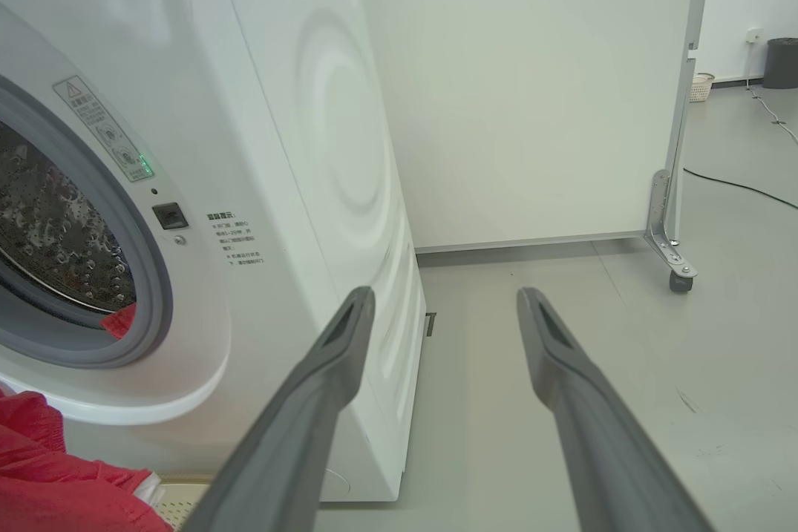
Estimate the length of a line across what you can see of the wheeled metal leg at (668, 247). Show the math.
Physical span ≈ 26.0 cm
Endpoints: (652, 186), (680, 291)
Span in pixels = √((680 − 652)² + (291 − 186)²) = 109 px
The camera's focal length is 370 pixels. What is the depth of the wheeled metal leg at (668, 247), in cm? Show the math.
Distance from the camera = focal length × physical span / span in pixels = 370 × 26.0 / 109 = 88.3 cm
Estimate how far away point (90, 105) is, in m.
0.250
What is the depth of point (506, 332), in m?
0.820
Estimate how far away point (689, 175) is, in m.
1.396
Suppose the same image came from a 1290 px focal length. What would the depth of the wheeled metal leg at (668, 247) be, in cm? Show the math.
Distance from the camera = focal length × physical span / span in pixels = 1290 × 26.0 / 109 = 307.7 cm
